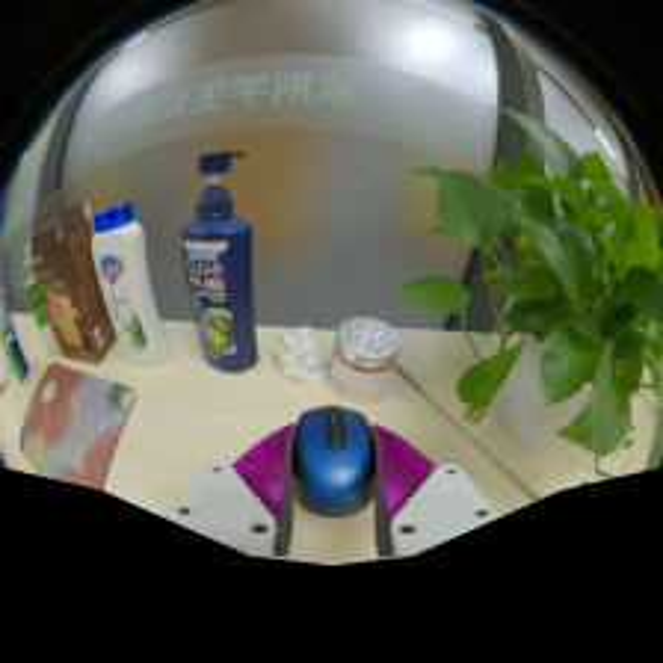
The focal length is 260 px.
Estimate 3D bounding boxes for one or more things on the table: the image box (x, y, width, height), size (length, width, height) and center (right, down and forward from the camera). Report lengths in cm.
1. glass jar: [332, 317, 68, 86]; [6.2, 6.1, 7.1]; [3.2, 3.5, 28.0] cm
2. crumpled white paper: [272, 326, 51, 59]; [5.5, 5.1, 3.6]; [-3.8, 3.1, 30.2] cm

